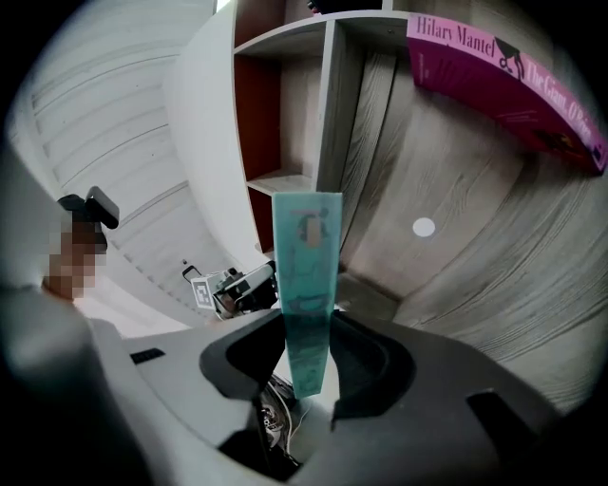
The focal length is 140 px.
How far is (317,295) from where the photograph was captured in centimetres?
8.5

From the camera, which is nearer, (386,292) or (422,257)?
(422,257)

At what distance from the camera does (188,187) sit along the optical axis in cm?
139.1

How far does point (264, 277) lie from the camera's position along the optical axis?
0.831 ft

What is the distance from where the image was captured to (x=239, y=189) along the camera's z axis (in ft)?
2.162

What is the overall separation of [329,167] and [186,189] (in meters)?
1.963

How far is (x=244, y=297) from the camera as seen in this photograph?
0.267m

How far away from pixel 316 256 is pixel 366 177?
28.2 centimetres

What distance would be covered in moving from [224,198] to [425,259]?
1.064m

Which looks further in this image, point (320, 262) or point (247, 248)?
point (247, 248)

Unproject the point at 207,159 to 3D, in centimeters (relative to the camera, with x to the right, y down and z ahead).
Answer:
(-61.5, -49.8, 70.3)

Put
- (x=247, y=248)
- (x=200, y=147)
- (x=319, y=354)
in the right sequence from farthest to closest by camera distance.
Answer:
(x=247, y=248) > (x=200, y=147) > (x=319, y=354)

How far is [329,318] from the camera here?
3.68 inches

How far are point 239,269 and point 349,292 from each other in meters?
1.834

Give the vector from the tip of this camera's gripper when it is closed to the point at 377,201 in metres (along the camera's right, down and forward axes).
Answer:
(0.170, -0.146, 0.204)

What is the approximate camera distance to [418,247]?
1.000 ft

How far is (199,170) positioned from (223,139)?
611 mm

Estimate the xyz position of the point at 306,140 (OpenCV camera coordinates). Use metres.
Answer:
(-0.004, -0.256, 0.322)

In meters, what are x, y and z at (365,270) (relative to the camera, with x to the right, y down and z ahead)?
(0.196, 0.099, 0.465)

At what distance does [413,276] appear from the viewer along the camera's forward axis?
0.357m

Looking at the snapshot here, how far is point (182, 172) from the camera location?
3.778 feet

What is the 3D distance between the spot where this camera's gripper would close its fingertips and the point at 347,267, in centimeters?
43.5

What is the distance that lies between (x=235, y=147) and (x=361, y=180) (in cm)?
52.8

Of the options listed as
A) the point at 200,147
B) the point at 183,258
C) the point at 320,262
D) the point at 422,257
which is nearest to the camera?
the point at 320,262

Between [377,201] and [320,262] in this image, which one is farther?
[377,201]

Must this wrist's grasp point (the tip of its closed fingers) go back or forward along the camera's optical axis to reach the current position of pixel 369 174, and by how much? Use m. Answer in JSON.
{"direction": "forward", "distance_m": 0.176}

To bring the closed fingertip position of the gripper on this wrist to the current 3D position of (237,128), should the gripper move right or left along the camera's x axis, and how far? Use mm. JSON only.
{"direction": "left", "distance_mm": 147}
